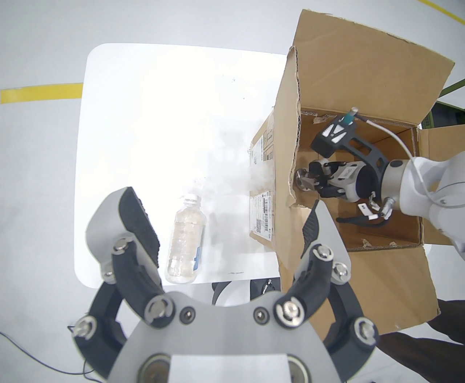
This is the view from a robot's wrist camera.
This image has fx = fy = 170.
I'd like the distance from the camera to the bottle at (185, 241). Measure in cm. Roughly is fine.
roughly 35 cm
Give your best guess for how wide the bottle at (185, 241) is. Measure in cm. Roughly is fine.
roughly 7 cm
Find the depth of the box at (363, 65). Measure in cm. Roughly is fine.
roughly 24 cm
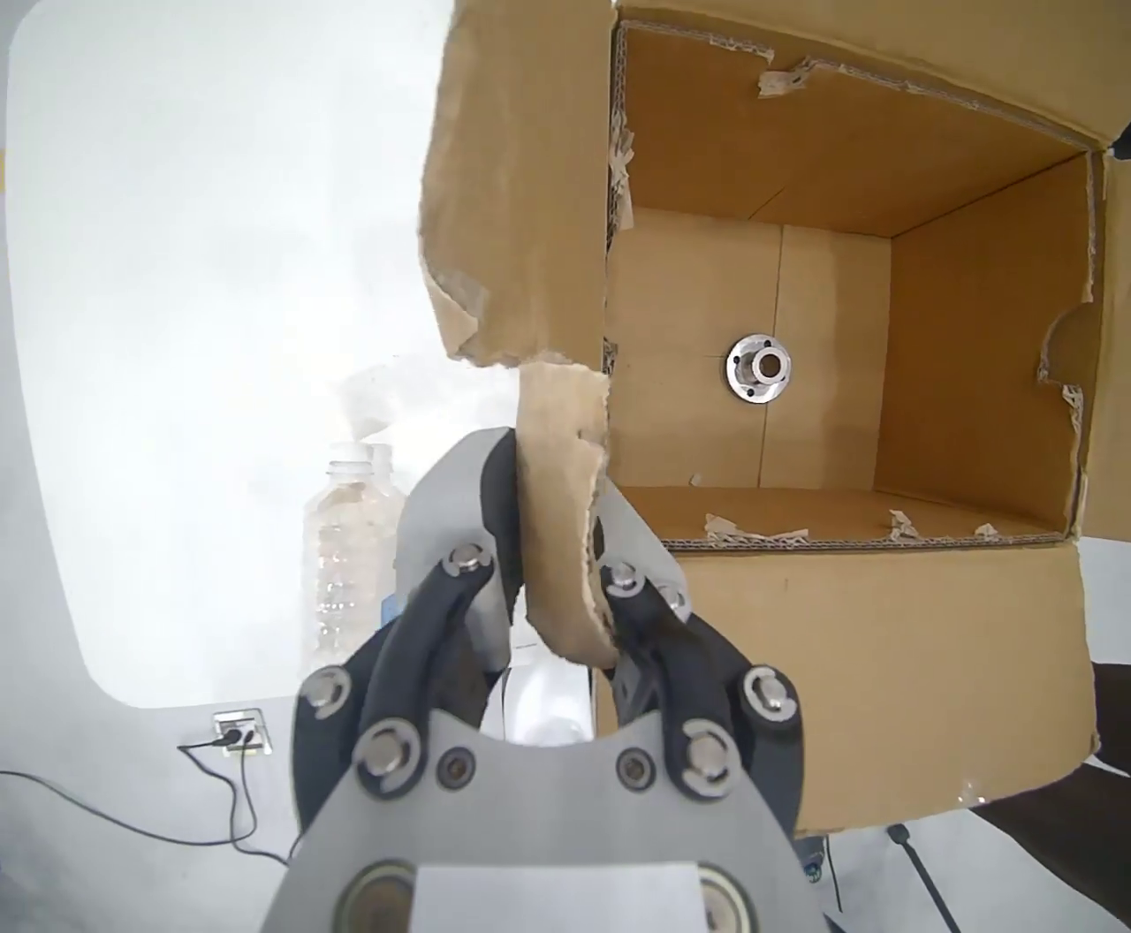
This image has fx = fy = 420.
I'd like the distance from the camera to the metal flange at (755, 365). Measure in cm. Roughly is fine.
roughly 34 cm
Give your best guess for how wide the metal flange at (755, 365) is. Measure in cm. Roughly is fine.
roughly 5 cm
